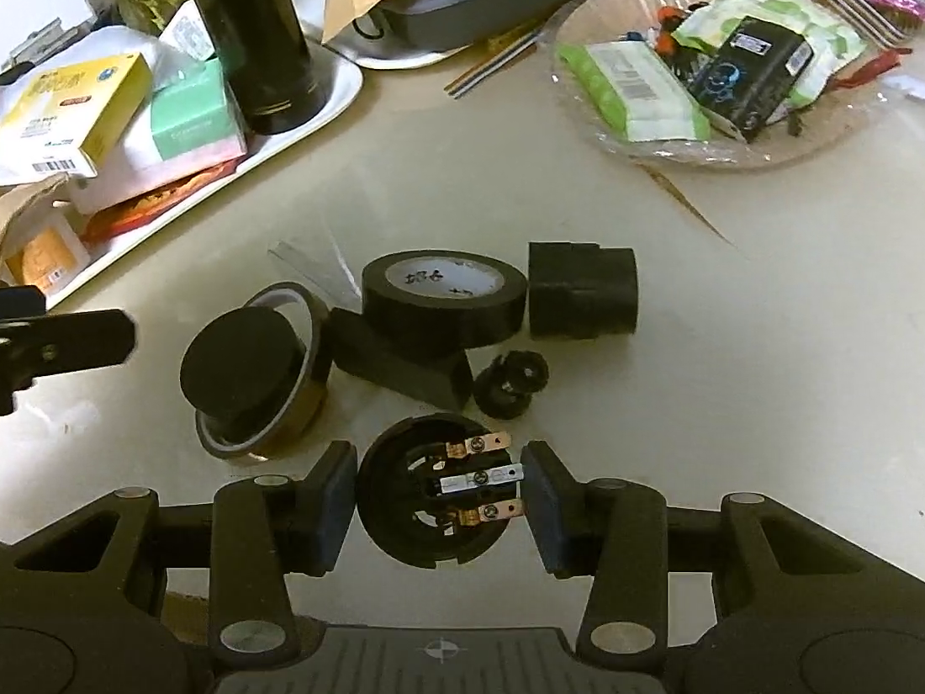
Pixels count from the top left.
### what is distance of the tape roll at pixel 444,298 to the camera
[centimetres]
25.8 cm

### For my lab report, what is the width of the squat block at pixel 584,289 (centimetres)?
4.6 cm

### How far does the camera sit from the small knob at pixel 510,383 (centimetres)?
25.0 cm

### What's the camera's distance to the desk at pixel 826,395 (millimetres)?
236 mm

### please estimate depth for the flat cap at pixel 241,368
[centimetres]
26.0 cm

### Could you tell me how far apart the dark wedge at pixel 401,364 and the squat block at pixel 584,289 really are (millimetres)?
82 mm

